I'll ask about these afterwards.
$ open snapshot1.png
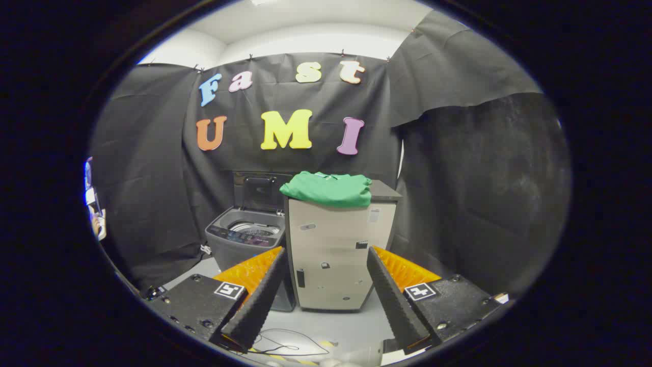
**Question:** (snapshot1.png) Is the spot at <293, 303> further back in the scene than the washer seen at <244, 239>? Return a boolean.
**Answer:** true

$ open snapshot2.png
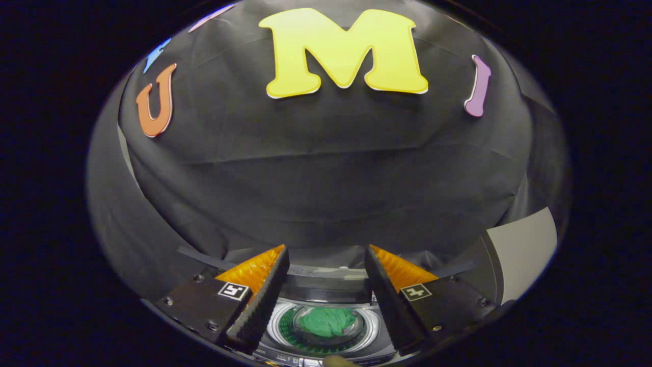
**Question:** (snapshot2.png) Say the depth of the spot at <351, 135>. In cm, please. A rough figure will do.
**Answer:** about 36 centimetres

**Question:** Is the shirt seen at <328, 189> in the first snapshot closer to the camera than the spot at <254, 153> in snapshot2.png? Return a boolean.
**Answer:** false

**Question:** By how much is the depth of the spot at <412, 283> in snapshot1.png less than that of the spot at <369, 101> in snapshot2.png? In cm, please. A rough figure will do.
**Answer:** 23 centimetres

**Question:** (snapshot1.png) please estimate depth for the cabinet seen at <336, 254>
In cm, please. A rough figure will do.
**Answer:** about 55 centimetres

